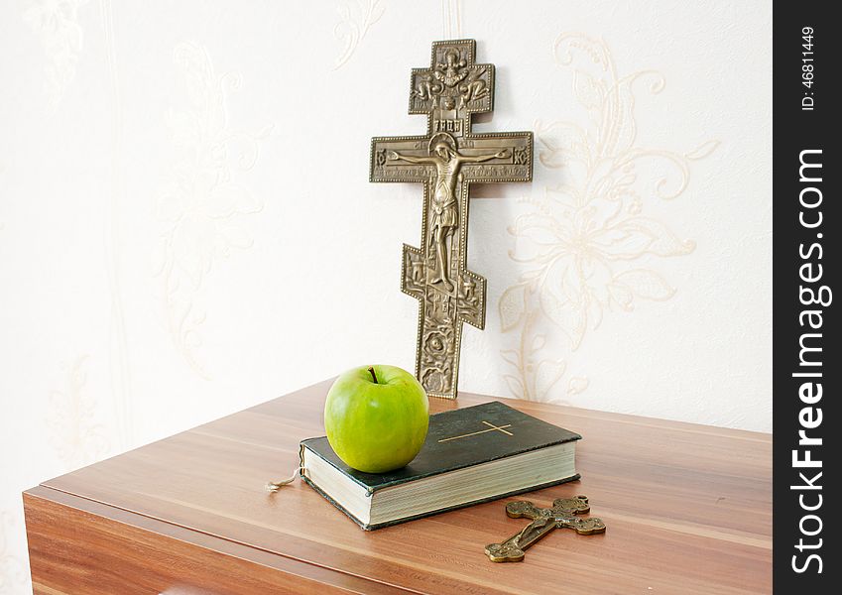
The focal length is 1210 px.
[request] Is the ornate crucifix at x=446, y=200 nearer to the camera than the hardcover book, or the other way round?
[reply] hardcover book
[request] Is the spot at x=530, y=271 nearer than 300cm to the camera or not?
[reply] yes
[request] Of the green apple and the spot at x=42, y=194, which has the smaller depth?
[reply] green apple
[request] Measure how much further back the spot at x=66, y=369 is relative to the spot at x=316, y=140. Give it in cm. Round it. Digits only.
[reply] 23
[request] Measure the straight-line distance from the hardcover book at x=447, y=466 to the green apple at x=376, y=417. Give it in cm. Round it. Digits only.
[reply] 6
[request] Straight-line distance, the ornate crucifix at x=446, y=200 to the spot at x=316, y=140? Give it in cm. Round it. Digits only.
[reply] 16
